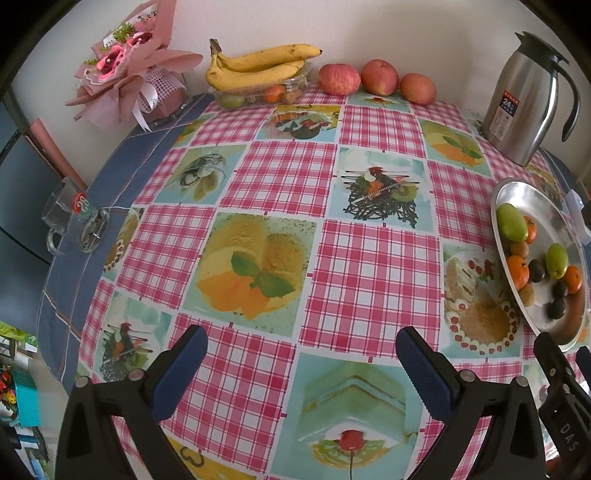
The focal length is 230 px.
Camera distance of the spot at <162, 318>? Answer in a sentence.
The camera sees the spot at <162, 318> at a depth of 199 mm.
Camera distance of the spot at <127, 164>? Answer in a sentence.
The camera sees the spot at <127, 164> at a depth of 340 mm.
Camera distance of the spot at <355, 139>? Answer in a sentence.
The camera sees the spot at <355, 139> at a depth of 274 mm.
